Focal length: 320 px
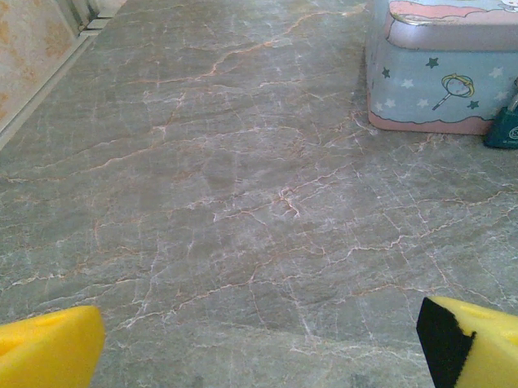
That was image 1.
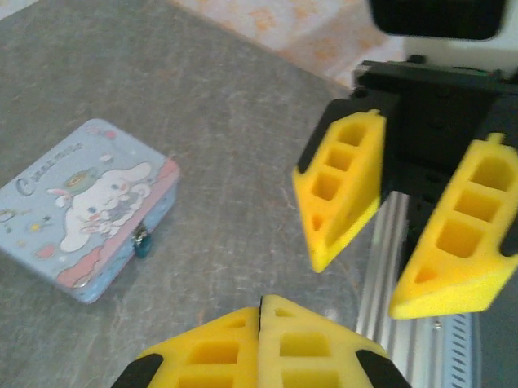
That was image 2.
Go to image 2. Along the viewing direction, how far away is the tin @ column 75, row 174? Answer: 34.0 cm
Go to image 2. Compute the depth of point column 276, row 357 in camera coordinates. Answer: 6.2 cm
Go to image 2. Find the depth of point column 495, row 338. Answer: 46.8 cm
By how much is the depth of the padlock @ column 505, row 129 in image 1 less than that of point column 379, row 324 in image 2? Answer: 22.8 cm
